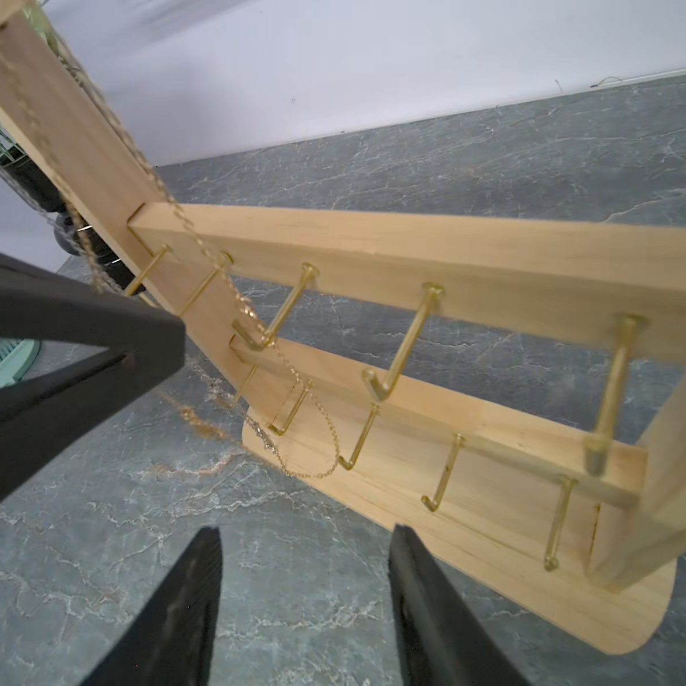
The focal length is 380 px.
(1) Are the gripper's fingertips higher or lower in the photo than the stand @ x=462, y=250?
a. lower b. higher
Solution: a
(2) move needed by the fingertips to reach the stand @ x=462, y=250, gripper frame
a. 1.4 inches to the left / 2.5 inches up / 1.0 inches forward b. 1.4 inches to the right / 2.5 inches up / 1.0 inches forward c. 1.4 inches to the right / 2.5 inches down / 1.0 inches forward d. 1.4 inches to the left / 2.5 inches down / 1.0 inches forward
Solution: b
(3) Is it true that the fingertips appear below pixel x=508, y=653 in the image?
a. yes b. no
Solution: b
